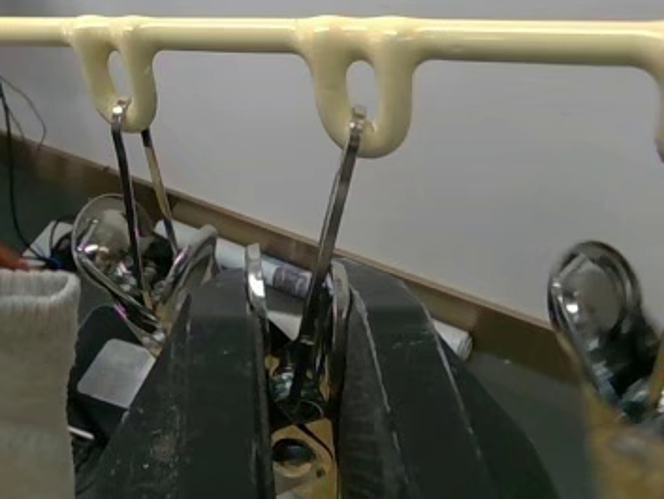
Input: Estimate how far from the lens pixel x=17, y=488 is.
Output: Roughly 22.7 cm.
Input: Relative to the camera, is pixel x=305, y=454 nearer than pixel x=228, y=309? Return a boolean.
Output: False
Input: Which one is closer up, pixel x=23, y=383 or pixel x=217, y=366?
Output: Pixel x=217, y=366 sits closer.
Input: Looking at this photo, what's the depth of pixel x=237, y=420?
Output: Close to 6.6 cm.
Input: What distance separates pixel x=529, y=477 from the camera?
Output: I'd say 6.8 cm.
